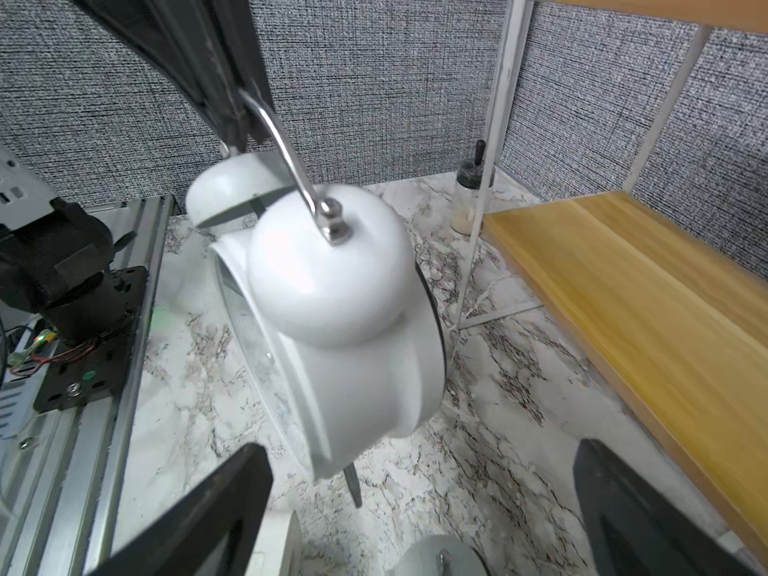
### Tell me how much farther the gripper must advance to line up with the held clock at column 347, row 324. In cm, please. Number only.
1.0

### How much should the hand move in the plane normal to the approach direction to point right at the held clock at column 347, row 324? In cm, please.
2.1 to the left and 3.9 up

